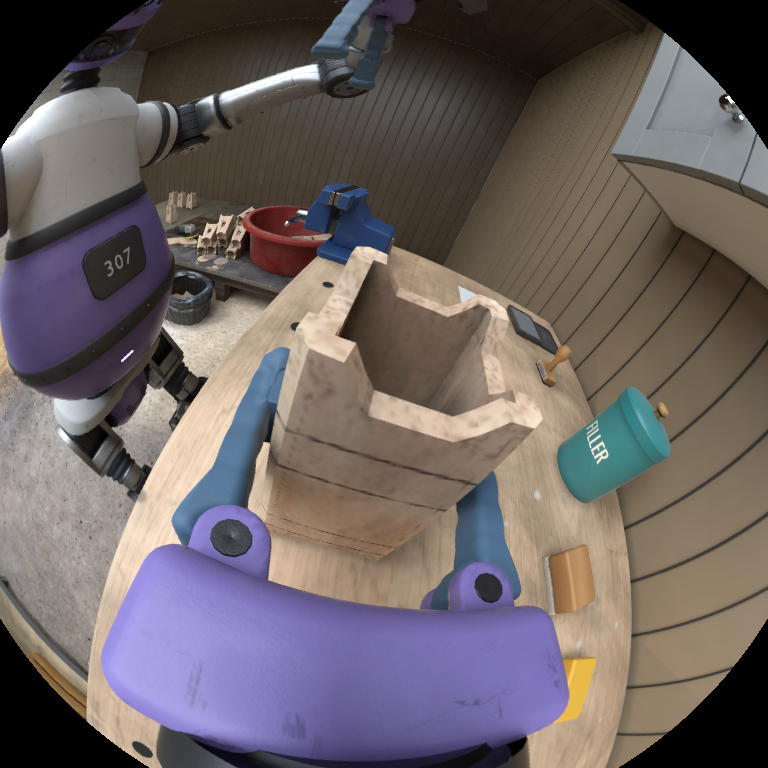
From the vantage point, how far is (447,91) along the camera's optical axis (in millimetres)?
1257

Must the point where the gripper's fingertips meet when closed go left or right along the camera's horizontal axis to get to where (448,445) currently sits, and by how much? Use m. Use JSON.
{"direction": "right", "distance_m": 0.020}

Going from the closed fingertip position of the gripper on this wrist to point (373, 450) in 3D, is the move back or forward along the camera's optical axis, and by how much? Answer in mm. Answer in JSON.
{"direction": "back", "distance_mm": 64}

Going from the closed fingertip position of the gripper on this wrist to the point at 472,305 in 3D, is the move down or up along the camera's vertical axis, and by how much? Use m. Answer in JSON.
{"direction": "up", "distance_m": 0.042}

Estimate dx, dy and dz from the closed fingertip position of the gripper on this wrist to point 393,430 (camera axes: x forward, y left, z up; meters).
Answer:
(-0.071, -0.006, 0.000)

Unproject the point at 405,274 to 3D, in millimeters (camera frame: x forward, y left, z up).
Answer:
(515, -43, 221)

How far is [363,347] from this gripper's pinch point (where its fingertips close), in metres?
0.030

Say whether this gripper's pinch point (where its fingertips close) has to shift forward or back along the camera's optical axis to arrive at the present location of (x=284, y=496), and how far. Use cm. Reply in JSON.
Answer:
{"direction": "back", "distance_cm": 3.2}

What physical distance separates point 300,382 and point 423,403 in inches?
4.10

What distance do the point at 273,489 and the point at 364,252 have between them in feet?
0.329

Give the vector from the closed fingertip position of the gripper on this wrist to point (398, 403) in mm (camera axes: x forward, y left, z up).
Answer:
(-68, -8, 7)

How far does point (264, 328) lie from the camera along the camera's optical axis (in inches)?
11.66

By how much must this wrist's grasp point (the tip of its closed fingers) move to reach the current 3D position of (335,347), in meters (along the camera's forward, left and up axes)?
(-0.081, 0.006, 0.019)

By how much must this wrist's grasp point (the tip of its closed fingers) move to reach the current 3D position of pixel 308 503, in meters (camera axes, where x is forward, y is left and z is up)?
(-0.031, 0.028, -0.039)

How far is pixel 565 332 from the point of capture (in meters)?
0.616

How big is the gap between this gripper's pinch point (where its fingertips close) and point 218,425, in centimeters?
15.9

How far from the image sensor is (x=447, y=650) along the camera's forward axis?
2.9 centimetres

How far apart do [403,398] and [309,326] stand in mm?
102

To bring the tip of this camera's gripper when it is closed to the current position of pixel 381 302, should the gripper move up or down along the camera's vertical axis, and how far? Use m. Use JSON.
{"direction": "up", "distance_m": 0.044}

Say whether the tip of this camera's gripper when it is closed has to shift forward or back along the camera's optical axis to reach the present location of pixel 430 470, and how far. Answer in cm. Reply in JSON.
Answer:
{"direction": "back", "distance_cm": 6.1}
